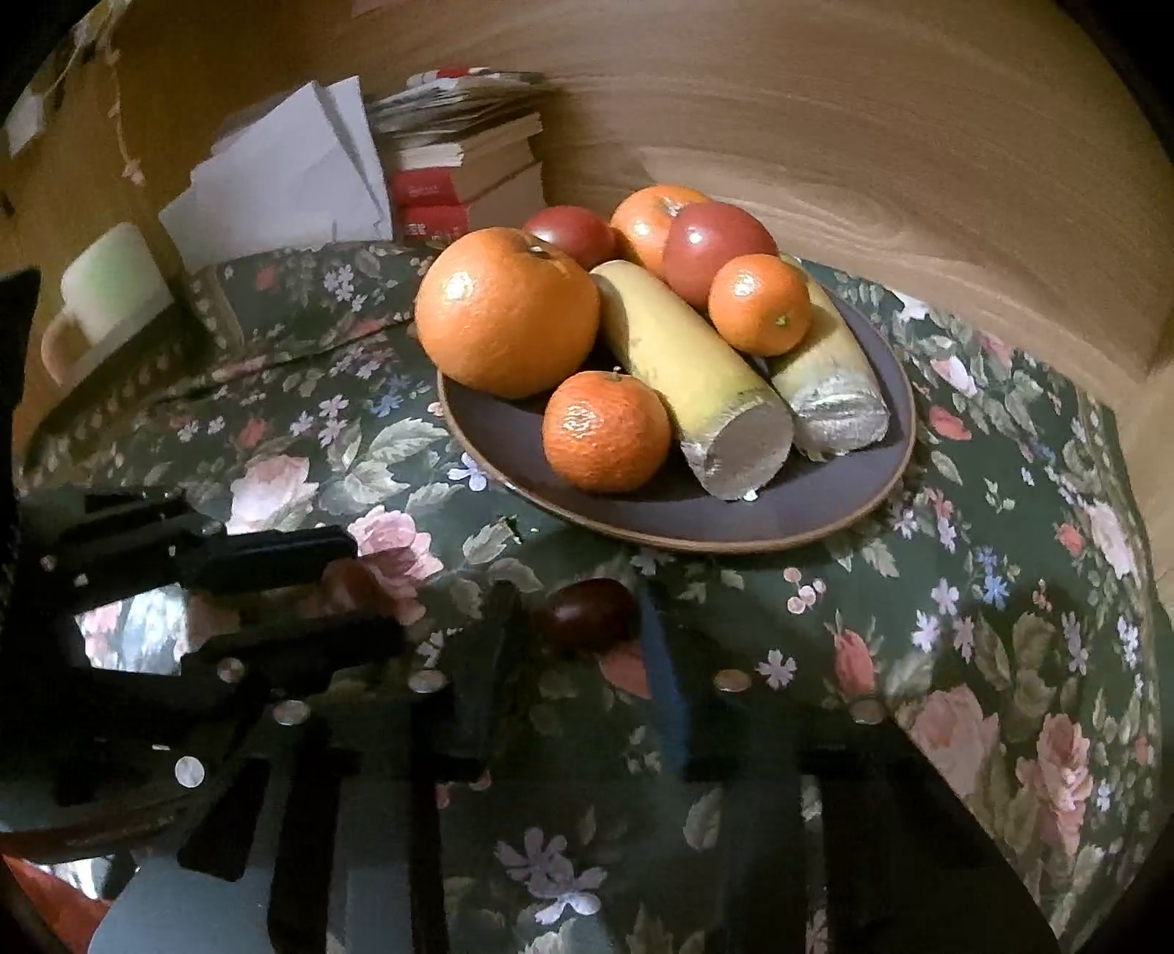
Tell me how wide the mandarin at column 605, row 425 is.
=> approximately 1.4 inches
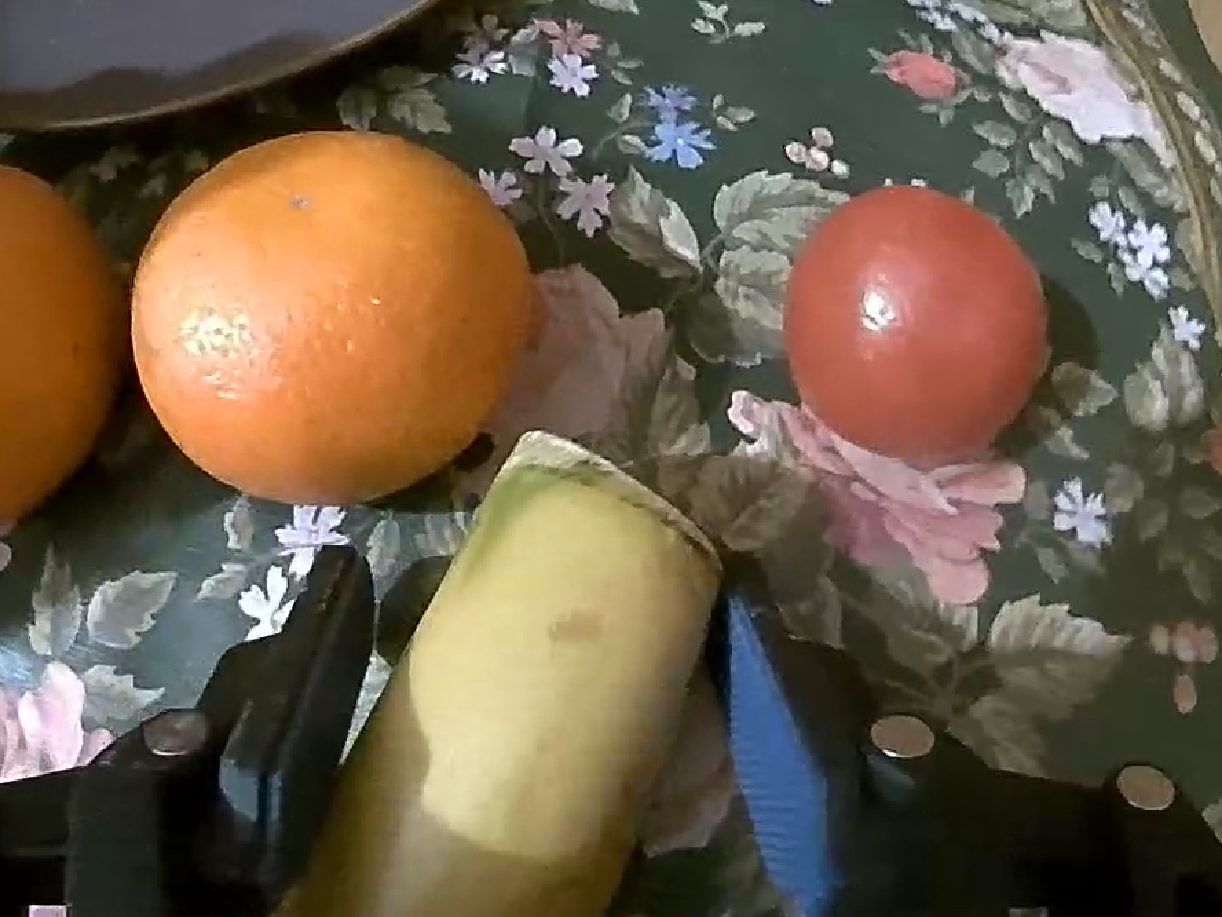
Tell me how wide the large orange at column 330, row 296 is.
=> approximately 2.3 inches
